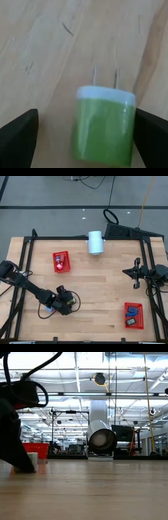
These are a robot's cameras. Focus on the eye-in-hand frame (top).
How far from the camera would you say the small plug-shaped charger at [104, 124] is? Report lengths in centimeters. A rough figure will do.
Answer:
About 9 centimeters from the camera.
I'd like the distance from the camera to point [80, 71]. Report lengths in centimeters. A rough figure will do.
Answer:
Close to 12 centimeters.
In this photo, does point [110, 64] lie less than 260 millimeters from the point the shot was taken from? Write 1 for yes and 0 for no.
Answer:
1
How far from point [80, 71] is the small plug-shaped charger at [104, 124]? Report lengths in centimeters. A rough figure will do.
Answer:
approx 4 centimeters
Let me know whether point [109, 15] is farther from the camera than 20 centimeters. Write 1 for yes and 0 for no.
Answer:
0
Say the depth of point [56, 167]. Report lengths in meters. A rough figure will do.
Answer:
Looks like 0.10 meters.
